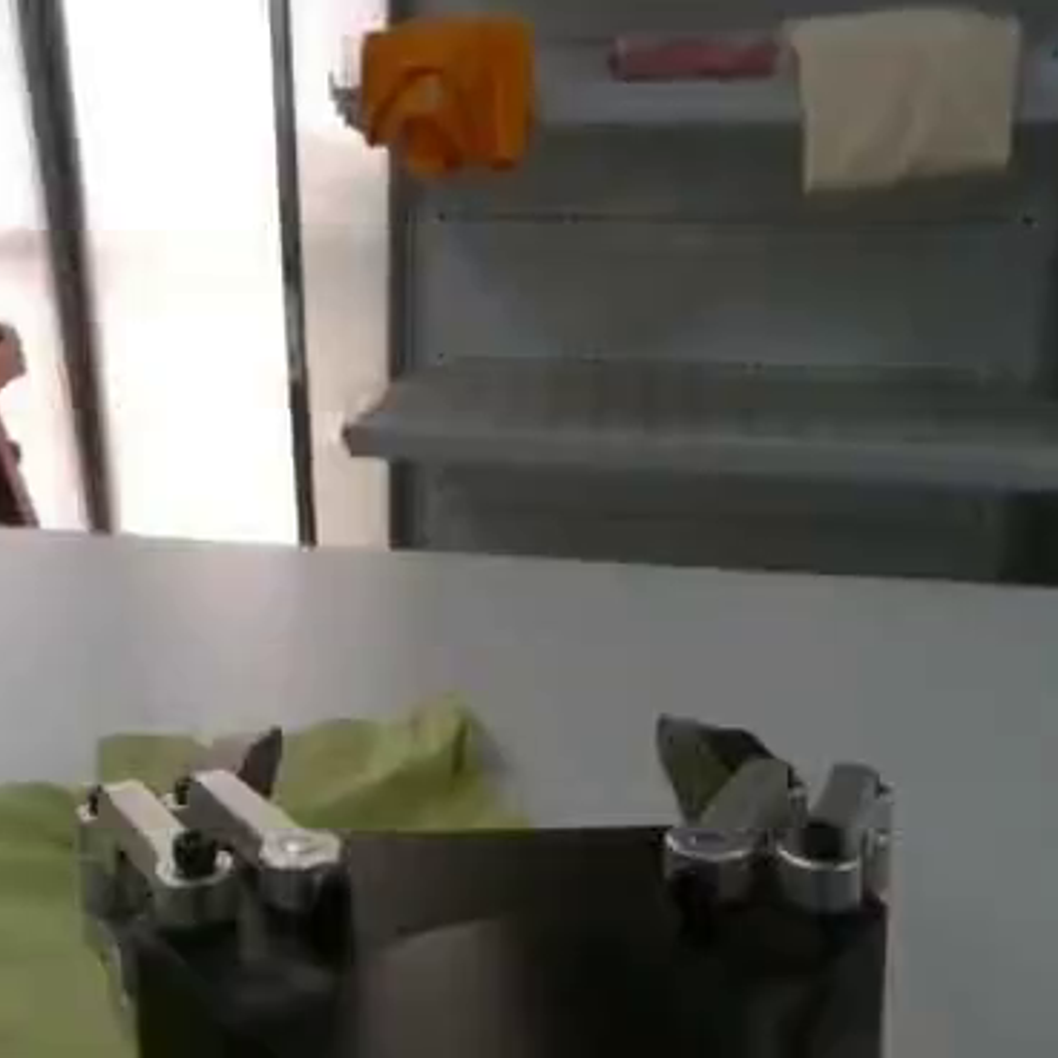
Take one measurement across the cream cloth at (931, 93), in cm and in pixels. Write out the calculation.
Physical size ≈ 19.5 cm
Opposite edges: (803, 106), (1015, 86)
Apparent size = √((1015 − 803)² + (106 − 86)²) = 213 px
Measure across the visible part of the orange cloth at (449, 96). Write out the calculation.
Physical size ≈ 17.9 cm
Opposite edges: (363, 96), (533, 96)
Apparent size = 533 − 363 = 170 px
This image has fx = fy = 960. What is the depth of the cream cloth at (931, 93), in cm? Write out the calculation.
Distance from the camera = focal length × physical size ÷ apparent size = 960 × 19.5 ÷ 213 = 87.9 cm
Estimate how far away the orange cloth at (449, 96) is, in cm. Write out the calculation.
Distance from the camera = focal length × physical size ÷ apparent size = 960 × 17.9 ÷ 170 = 101.1 cm
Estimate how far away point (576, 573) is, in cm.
54.3
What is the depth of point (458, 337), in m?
1.462
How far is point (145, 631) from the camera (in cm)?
47.9
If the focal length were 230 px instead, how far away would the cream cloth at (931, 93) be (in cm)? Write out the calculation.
Distance from the camera = focal length × physical size ÷ apparent size = 230 × 19.5 ÷ 213 = 21.1 cm
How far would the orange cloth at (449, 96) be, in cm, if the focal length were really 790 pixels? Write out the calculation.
Distance from the camera = focal length × physical size ÷ apparent size = 790 × 17.9 ÷ 170 = 83.2 cm
